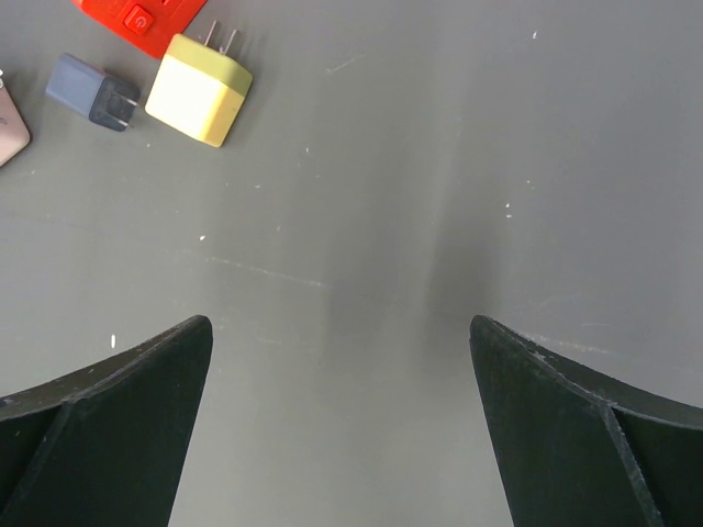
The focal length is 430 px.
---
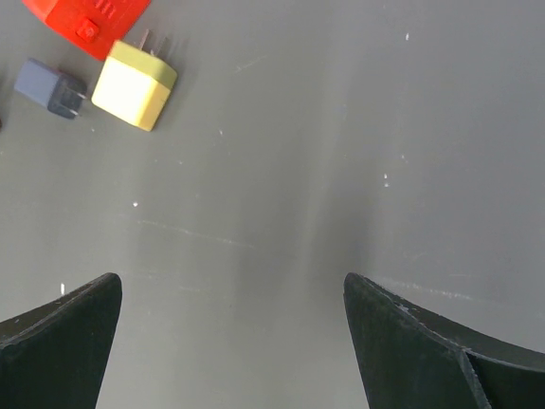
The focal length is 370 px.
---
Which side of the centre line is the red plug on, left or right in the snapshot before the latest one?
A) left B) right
A) left
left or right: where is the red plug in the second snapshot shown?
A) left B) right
A) left
